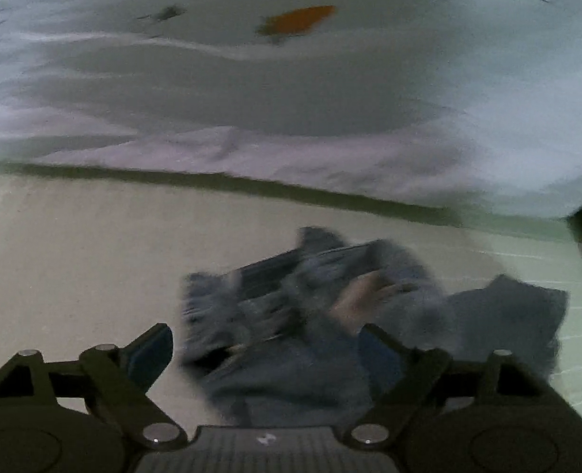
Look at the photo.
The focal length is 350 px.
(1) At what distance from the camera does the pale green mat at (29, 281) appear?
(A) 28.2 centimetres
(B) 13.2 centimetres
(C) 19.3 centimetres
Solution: (A)
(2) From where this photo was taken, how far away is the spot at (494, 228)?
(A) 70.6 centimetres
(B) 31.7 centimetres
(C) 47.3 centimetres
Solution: (C)
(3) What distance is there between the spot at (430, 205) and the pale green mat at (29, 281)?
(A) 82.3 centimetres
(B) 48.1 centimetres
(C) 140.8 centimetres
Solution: (B)
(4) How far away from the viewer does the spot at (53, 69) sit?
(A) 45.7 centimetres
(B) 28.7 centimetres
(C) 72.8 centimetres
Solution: (B)
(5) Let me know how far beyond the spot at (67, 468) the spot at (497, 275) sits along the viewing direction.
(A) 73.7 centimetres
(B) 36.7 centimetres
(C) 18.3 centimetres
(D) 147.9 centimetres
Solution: (B)
